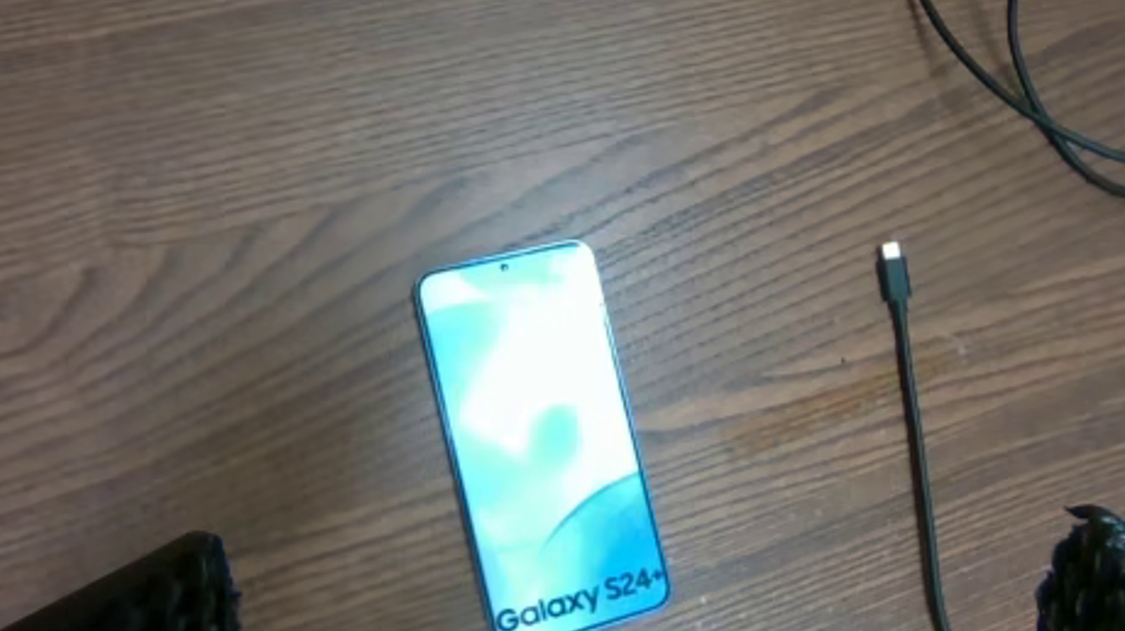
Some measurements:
Query: Width of the phone please.
Result: about 7.5 cm
Query: I'd like the real length of the phone, please.
Result: about 15.7 cm
